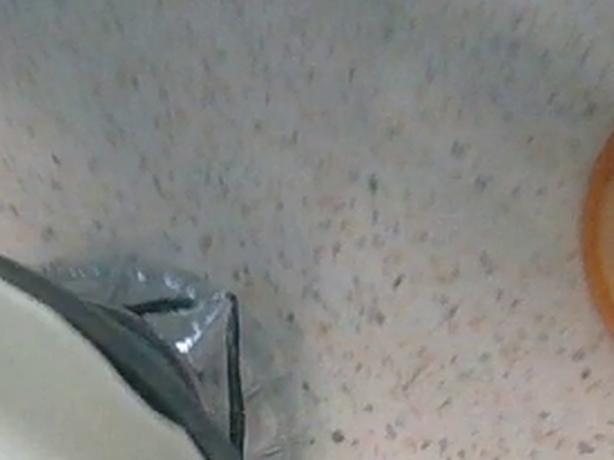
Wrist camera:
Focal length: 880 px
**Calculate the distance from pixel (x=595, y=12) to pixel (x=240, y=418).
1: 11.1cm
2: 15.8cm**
2

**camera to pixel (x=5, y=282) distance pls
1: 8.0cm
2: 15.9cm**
1

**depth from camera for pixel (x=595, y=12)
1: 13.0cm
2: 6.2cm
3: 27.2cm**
3

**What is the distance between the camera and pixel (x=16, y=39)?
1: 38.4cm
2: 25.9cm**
2

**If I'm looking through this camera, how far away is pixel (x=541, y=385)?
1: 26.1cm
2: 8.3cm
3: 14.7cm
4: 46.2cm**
1

